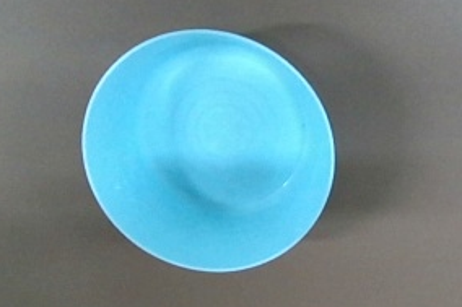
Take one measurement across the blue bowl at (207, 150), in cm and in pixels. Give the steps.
True size: about 11.9 cm
Edge pixels: (117, 60), (298, 241)
Size in pixels = sqrt((298 - 117)^2 + (241 - 60)^2) = 256 px
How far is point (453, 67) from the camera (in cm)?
32.0
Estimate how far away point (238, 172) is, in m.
0.34
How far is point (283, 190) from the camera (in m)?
0.34
